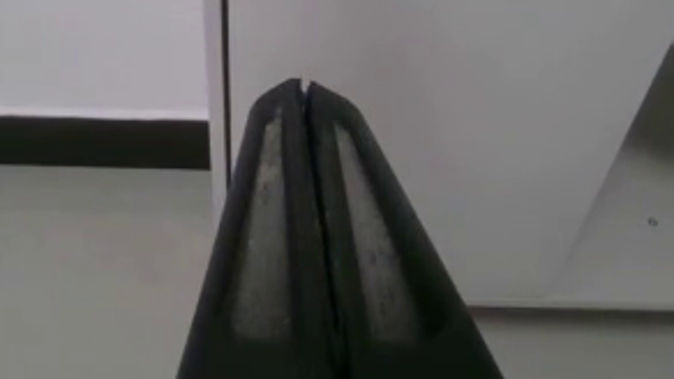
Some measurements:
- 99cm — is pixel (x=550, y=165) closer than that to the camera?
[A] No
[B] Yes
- [B]
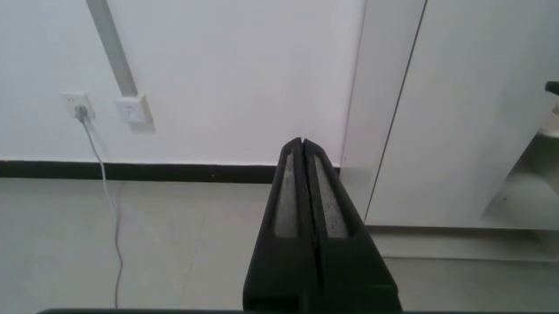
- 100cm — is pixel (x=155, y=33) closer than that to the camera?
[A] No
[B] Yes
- [B]
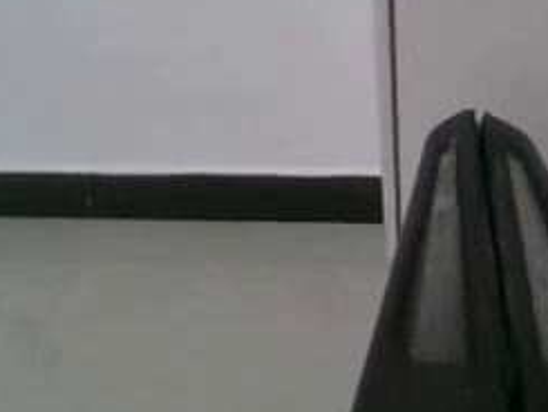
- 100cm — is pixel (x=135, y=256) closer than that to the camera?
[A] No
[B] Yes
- [B]
